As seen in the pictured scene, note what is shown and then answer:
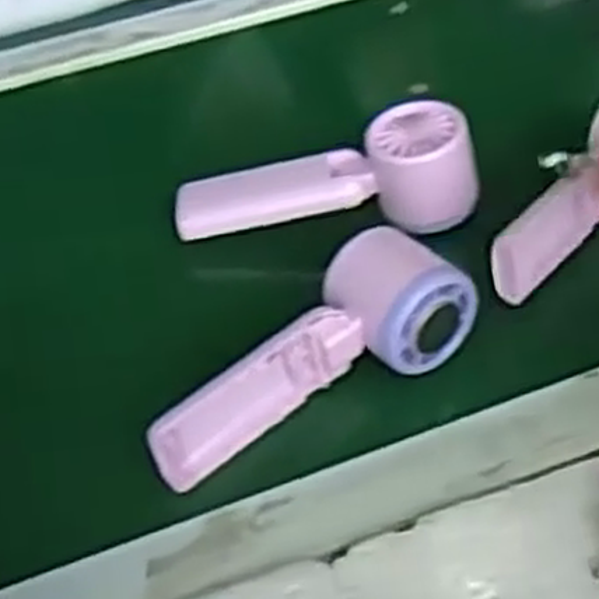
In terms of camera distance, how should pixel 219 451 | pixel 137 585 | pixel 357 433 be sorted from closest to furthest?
pixel 137 585 → pixel 219 451 → pixel 357 433

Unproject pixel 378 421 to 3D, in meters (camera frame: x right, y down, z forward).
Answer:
(0.043, 0.066, 0.611)

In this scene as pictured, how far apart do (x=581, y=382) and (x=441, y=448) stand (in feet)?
0.257

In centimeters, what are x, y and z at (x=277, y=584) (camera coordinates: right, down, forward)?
(-0.8, 11.5, 46.0)

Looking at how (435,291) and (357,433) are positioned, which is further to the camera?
(357,433)

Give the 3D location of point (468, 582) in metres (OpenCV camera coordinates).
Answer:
(0.067, 0.112, 0.447)

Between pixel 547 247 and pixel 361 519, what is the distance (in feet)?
0.645

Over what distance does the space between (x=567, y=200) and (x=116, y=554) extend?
0.973 ft

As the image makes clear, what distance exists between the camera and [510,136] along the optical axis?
34.07 inches

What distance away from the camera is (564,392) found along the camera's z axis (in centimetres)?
51.0

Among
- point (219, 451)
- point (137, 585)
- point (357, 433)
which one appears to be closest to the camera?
point (137, 585)

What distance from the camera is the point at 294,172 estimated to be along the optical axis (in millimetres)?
613

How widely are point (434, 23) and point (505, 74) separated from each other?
69mm

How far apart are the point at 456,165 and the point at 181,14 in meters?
0.307

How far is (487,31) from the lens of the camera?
0.848 metres

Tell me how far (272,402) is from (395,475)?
0.073 meters

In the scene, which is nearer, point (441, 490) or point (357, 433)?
point (441, 490)

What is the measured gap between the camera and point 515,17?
84.3 cm

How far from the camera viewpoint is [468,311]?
0.538 meters

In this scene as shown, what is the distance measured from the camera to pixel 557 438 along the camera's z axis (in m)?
0.494

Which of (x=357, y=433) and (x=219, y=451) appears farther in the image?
(x=357, y=433)

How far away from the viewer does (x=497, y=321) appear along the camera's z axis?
0.641m

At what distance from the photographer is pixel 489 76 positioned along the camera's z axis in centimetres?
85.7
